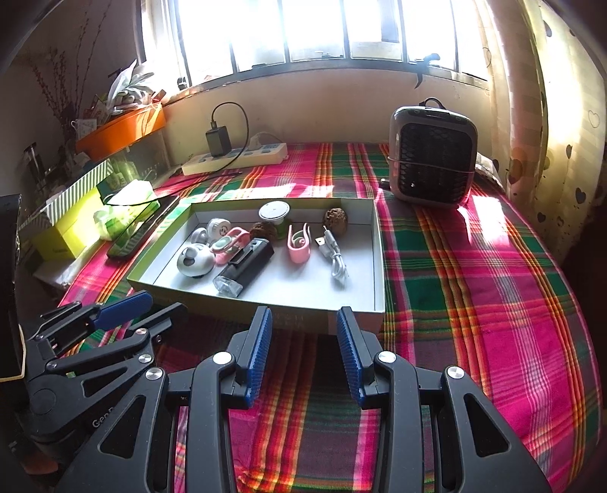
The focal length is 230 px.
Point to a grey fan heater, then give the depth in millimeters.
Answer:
(433,159), 233 millimeters

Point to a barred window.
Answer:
(323, 30)

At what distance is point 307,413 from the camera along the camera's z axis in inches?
5.09

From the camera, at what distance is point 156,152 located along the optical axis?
51.4 cm

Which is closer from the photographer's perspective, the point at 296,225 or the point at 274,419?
the point at 274,419

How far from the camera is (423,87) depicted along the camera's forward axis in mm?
382

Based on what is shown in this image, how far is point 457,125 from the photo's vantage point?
0.196 metres

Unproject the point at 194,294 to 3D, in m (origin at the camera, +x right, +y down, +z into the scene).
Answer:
(-0.083, 0.031, 0.167)

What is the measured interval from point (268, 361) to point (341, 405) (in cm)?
6.4

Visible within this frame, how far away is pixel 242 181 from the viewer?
399mm

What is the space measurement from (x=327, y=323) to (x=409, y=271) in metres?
0.105

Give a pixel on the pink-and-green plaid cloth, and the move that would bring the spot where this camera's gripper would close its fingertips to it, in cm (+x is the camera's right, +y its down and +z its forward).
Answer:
(474,288), offset (16.6, -0.4, 5.1)

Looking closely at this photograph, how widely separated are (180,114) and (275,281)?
0.594 metres

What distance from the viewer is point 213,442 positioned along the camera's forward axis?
4.2cm

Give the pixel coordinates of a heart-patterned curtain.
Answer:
(561, 125)

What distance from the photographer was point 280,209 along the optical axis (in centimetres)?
24.9

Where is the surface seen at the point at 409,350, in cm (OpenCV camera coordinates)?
(8.1, 7.2, 15.2)

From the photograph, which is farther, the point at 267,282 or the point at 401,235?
the point at 401,235

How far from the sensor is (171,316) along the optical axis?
13.5 centimetres

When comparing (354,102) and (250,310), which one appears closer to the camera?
(250,310)

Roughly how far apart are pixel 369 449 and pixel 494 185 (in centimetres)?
47.9
